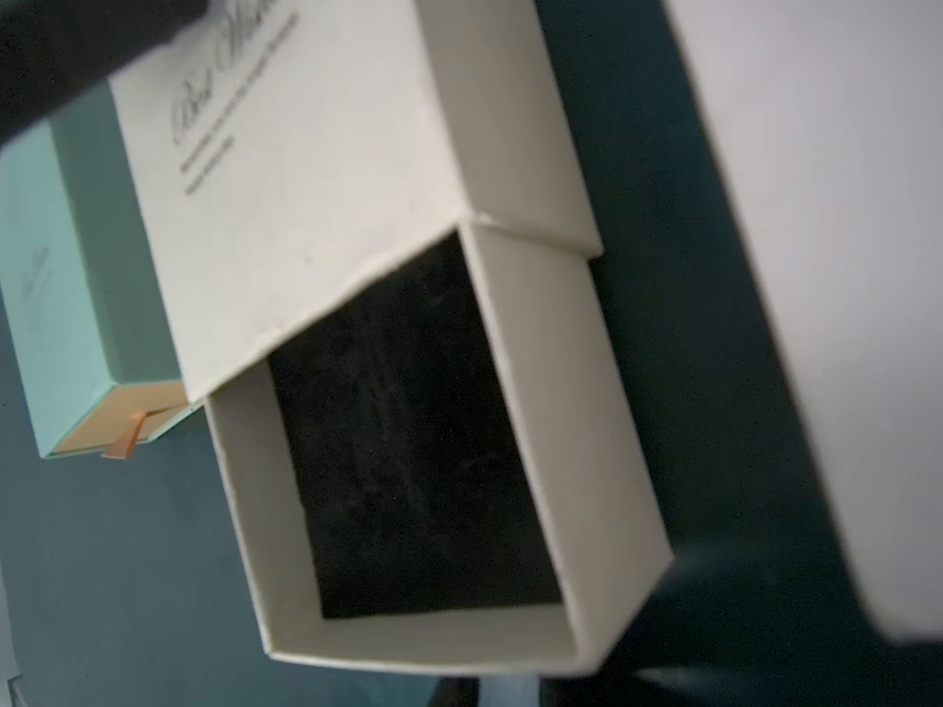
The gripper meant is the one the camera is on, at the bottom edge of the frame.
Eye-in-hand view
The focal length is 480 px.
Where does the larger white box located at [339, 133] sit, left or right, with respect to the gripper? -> left
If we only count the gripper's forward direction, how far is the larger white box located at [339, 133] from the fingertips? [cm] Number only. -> 1.4
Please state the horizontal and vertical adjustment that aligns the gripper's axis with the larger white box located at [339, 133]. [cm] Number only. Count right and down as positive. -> (-2.5, -9.1)
